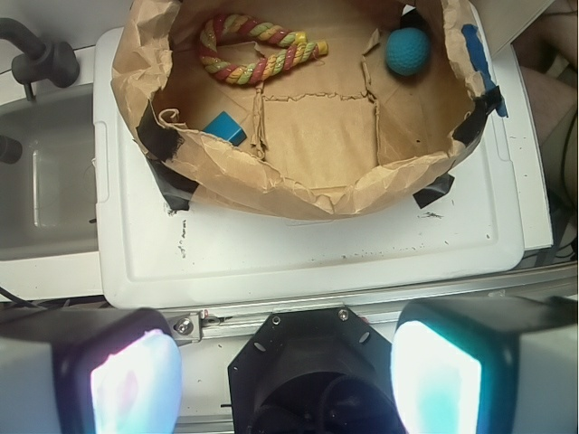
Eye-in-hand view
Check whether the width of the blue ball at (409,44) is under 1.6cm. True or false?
False
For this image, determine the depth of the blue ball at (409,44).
10.1in
